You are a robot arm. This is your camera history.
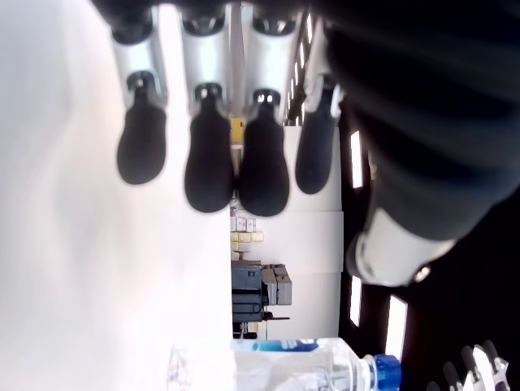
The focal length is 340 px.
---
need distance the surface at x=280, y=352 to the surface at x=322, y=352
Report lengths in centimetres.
2 centimetres
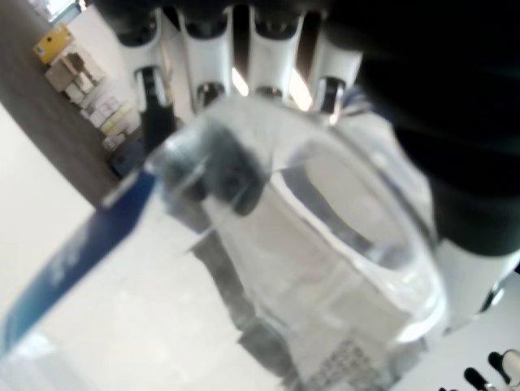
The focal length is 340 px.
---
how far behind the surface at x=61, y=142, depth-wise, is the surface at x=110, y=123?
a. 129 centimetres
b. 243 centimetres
b.
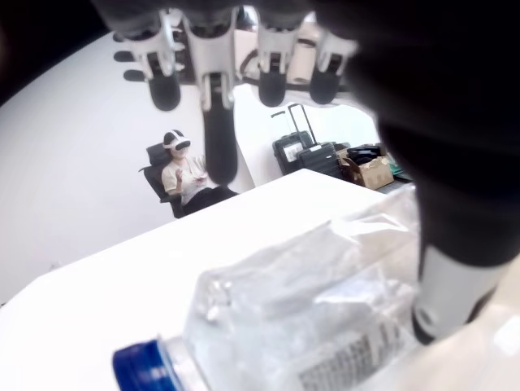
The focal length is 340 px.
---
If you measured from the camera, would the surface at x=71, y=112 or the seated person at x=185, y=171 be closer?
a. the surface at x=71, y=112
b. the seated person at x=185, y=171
b.
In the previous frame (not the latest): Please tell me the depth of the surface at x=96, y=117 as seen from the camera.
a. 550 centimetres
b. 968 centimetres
a.
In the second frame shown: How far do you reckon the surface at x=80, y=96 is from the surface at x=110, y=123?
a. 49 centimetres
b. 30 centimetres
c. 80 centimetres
c.
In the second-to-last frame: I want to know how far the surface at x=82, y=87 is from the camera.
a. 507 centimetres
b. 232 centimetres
a.
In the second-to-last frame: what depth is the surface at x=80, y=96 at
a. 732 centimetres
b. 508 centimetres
b.
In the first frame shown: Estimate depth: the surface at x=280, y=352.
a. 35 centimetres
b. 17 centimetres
b.
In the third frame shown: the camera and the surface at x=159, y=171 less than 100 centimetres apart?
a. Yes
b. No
b.
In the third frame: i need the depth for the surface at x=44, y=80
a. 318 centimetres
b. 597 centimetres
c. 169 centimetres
a.
